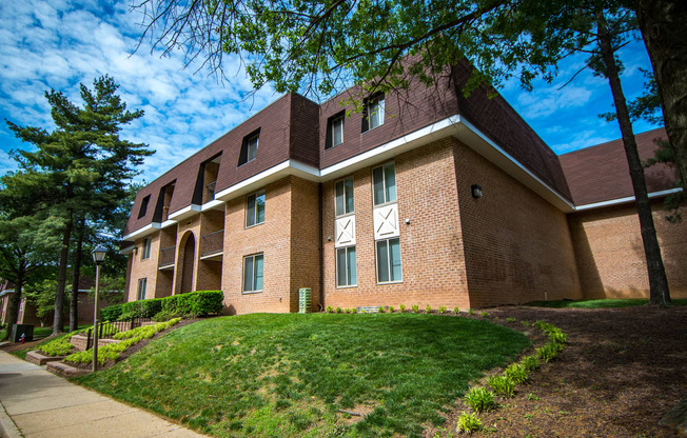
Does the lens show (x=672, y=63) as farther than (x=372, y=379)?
No

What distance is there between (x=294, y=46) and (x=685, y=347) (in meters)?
7.50

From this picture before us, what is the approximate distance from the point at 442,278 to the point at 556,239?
11164 millimetres

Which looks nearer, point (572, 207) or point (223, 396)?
point (223, 396)

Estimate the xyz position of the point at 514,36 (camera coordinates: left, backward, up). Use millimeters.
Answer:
(-3156, -6527, 3369)

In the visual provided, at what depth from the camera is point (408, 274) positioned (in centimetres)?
1130

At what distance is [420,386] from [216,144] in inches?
669

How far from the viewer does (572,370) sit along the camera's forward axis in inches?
199

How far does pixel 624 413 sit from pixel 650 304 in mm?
8579

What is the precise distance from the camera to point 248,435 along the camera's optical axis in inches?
181

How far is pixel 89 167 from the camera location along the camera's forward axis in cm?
2197

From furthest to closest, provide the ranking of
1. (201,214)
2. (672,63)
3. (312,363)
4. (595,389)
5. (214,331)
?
(201,214)
(214,331)
(312,363)
(595,389)
(672,63)

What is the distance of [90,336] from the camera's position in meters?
12.8

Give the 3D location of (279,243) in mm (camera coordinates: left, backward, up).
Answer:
(2466, -13703, -958)

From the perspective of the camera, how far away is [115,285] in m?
34.6

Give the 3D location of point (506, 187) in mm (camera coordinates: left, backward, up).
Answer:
(-6618, -14398, 1264)

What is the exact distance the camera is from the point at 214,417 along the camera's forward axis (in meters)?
5.23

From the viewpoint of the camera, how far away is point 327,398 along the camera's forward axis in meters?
4.98

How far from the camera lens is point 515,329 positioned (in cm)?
779

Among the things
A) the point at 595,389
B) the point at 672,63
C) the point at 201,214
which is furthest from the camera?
the point at 201,214

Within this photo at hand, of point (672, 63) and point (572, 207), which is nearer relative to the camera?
point (672, 63)

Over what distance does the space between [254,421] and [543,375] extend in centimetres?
408

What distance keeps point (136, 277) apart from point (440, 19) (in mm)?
24545
